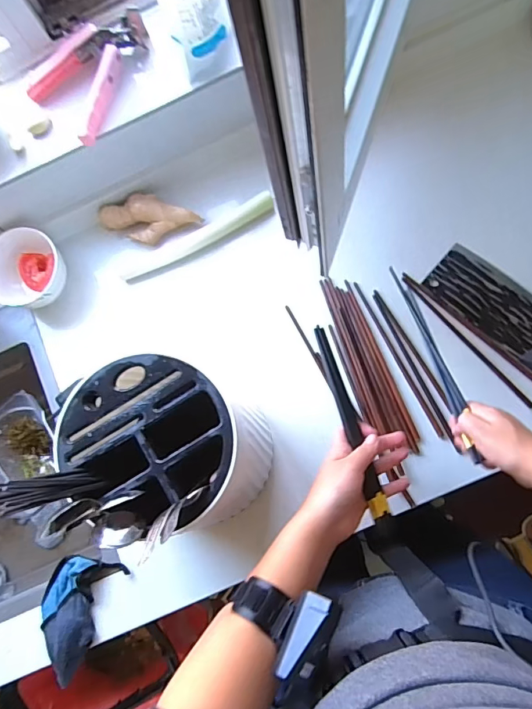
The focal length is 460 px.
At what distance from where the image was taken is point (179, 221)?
72.8 centimetres

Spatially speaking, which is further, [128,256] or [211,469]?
[128,256]

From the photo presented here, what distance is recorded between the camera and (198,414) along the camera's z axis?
0.471 meters

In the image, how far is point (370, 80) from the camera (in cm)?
52.5

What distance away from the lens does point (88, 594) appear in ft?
2.016

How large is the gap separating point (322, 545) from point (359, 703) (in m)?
0.133

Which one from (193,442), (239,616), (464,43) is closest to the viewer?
(239,616)

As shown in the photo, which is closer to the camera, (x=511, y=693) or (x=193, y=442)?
(x=511, y=693)

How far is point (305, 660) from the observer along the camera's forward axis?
33.1cm

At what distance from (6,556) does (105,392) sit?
2.158ft

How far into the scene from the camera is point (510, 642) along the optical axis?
34.4cm

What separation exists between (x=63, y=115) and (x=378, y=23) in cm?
42.5

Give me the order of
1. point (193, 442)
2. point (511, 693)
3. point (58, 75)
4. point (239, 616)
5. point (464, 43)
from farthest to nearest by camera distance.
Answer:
1. point (464, 43)
2. point (58, 75)
3. point (193, 442)
4. point (239, 616)
5. point (511, 693)

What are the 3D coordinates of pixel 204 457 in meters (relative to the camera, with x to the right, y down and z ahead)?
(-0.061, 0.105, 0.450)

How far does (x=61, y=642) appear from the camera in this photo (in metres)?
0.591

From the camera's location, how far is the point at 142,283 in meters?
0.739

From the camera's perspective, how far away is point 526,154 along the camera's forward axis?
0.809 meters

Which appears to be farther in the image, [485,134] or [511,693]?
[485,134]

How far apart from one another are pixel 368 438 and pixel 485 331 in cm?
26.6

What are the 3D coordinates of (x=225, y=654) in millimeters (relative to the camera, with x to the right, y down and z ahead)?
(-32, 240, 337)

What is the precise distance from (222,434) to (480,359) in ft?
1.273

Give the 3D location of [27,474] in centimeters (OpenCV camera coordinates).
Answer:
(-37.8, 19.4, 72.8)

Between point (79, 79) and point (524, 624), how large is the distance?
83.6cm
